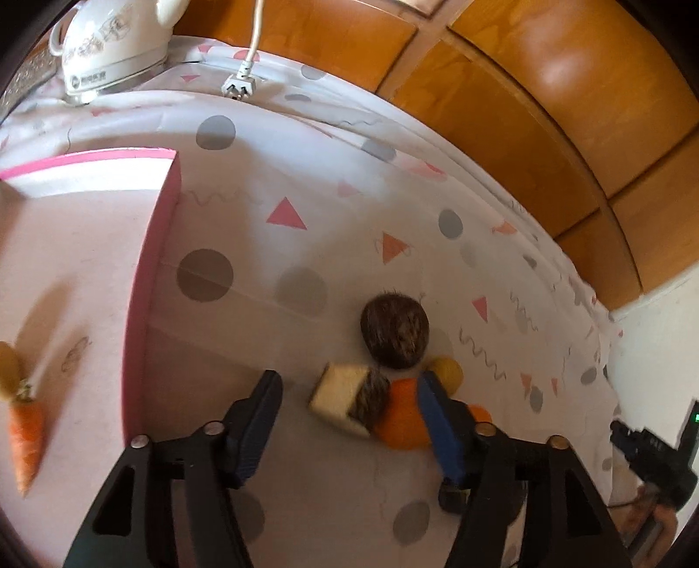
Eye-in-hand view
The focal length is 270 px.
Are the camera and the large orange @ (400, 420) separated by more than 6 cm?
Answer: Yep
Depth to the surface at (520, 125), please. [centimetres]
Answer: 23.8
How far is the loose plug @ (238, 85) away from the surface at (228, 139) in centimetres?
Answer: 8.6
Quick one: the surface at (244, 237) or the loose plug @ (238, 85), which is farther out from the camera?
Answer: loose plug @ (238, 85)
